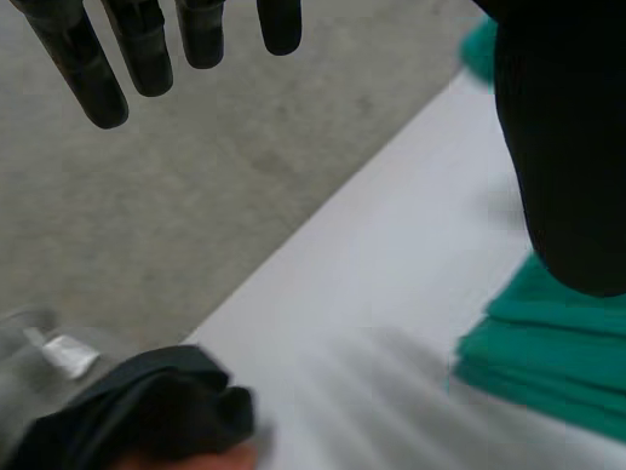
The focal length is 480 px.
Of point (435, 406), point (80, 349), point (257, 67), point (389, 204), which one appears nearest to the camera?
point (435, 406)

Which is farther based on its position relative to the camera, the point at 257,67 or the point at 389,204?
the point at 257,67

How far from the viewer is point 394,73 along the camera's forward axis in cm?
76.8

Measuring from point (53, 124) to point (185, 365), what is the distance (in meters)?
0.438

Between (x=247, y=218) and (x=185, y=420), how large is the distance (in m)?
0.441

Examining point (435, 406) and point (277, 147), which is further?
point (277, 147)

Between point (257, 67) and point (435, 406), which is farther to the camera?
point (257, 67)

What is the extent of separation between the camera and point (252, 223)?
2.343 feet

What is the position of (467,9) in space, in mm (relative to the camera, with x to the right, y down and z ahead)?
(260, -380, 804)

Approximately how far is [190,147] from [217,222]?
114 millimetres

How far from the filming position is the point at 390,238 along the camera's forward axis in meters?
0.486

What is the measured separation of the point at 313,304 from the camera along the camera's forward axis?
48.6 cm

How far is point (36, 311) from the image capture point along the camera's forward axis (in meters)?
0.453

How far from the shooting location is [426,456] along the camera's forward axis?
0.256 meters

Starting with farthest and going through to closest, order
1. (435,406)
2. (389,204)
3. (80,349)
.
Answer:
(389,204) > (80,349) > (435,406)

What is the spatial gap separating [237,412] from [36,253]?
0.445 m

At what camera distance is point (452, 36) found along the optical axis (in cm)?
79.8

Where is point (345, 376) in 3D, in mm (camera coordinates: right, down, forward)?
(24, 106, 356)

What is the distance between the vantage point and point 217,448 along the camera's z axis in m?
0.314

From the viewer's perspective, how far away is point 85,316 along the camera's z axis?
2.118ft

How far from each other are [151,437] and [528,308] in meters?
0.241

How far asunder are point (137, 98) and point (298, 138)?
9.34 inches

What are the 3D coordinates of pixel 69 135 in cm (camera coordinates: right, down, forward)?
(-32.2, -13.2, 61.4)
